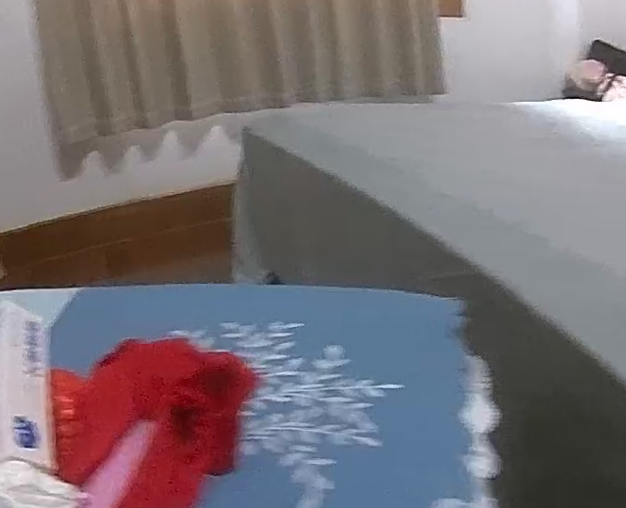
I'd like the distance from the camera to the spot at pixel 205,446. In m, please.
Around 0.26 metres.

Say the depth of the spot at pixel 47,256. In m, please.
That's 2.08 metres.

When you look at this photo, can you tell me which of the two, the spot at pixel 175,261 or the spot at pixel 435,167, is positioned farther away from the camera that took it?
The spot at pixel 175,261 is farther.

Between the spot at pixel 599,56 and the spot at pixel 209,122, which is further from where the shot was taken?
The spot at pixel 599,56.

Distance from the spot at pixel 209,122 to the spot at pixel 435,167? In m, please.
About 1.32 metres apart.

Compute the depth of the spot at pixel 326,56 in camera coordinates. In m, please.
The depth is 2.15 metres.

